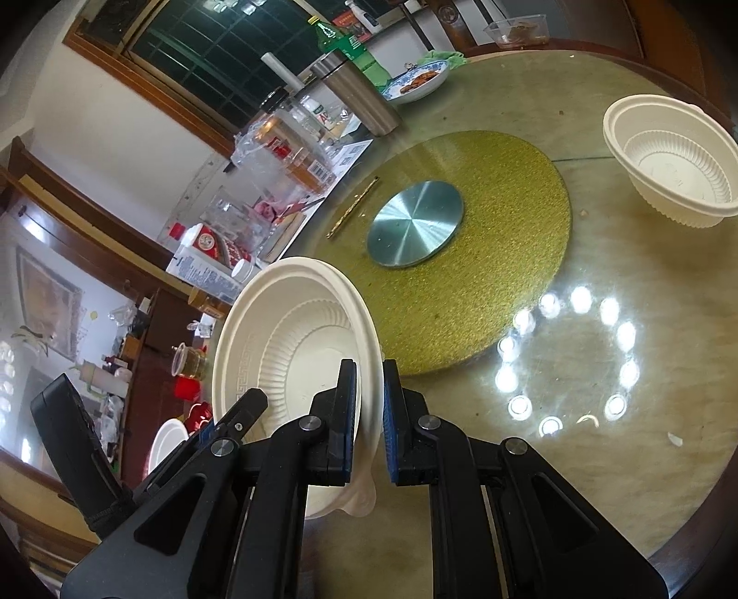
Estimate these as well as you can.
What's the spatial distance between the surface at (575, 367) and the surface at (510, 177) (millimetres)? About 194 mm.
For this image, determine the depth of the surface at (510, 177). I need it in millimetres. About 244 mm.
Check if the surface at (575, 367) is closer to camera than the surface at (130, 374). Yes.
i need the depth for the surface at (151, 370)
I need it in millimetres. About 1032 mm.
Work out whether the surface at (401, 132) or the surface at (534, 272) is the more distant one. The surface at (401, 132).
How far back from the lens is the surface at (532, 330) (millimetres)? About 191 mm.
